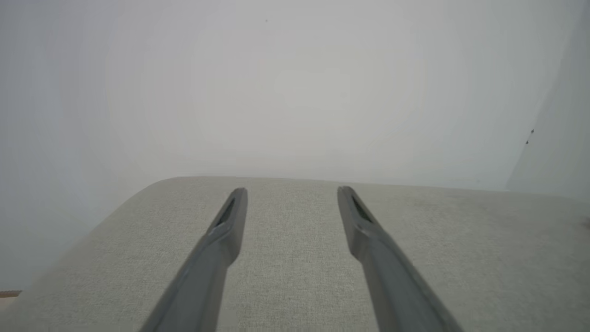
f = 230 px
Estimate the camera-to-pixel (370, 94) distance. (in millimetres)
601
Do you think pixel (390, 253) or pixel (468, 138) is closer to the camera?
pixel (390, 253)
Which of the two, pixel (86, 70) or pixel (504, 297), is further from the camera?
pixel (86, 70)
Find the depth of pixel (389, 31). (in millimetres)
539
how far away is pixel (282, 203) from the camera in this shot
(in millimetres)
404
